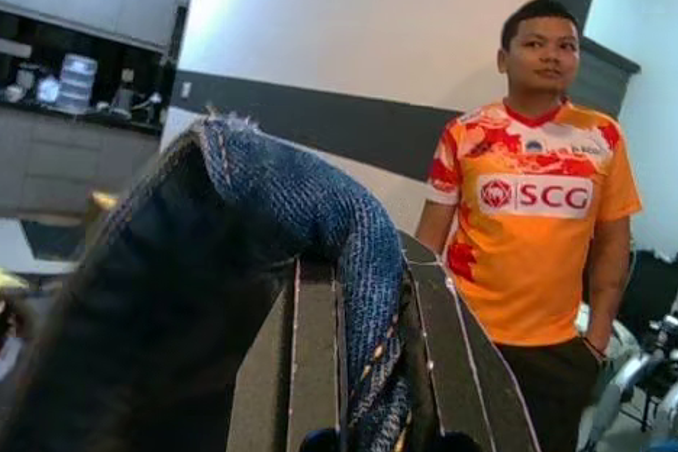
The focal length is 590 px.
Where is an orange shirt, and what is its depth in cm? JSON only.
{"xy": [535, 226], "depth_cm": 115.7}
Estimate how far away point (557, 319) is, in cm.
118.6
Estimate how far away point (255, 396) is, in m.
0.068
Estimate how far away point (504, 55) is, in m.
1.241
